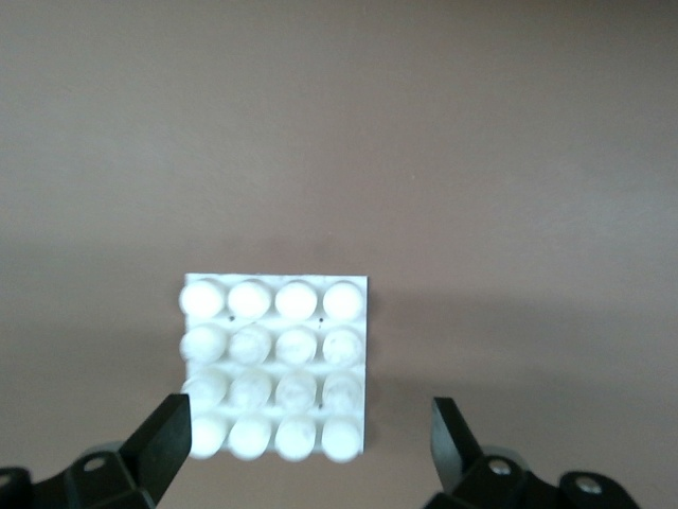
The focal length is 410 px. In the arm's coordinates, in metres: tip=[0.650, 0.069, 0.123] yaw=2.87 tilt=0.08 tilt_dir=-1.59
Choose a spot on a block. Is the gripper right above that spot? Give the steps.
Block: pixel (273, 347)
Where the gripper would land: (327, 339)
Error right in the image ≈ -0.039 m
Error up in the image ≈ -0.009 m
Image right, in the arm's axes = (cos(yaw), sin(yaw)) = (cos(2.87), sin(2.87)) = (-0.963, 0.268)
Image up, in the arm's axes = (-sin(yaw), cos(yaw)) = (-0.268, -0.963)
Move = error right × image right + error up × image up = -0.039 × (-0.963, 0.268) + (-0.009) × (-0.268, -0.963) = (0.040, -0.002) m
Goal = tip + move = (0.650, 0.069) + (0.040, -0.002) = (0.690, 0.067) m
Length of the move = √(0.040² + (-0.002)²) = 0.040 m
Lined up (within 0.02 m)? 0.040 ≥ 0.02, so no
